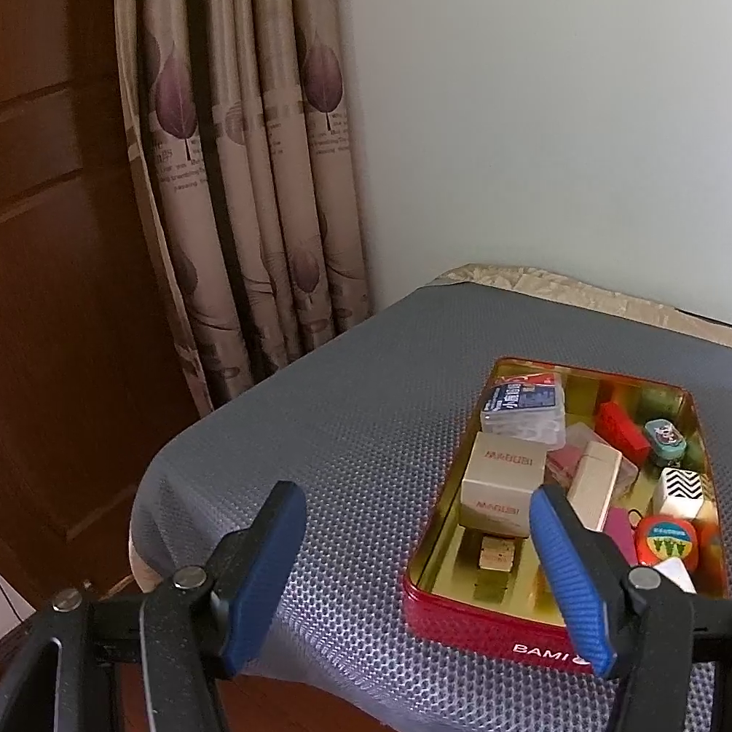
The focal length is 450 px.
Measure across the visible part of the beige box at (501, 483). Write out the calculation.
Actual size: about 6.3 cm
Endpoints: (490, 533), (512, 437)
Size in the image = sqrt((512 - 490)^2 + (533 - 437)^2) = 98 px
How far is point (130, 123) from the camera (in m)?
0.537
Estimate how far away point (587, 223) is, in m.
0.647
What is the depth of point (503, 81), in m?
0.620
